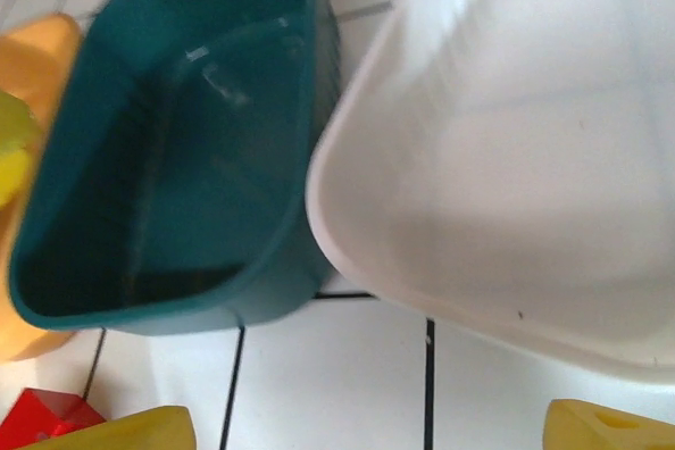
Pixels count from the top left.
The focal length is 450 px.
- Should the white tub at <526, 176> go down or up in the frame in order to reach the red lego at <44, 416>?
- Down
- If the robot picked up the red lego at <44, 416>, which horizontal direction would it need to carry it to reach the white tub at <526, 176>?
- Right
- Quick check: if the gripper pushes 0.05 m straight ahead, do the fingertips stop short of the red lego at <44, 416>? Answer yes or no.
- Yes
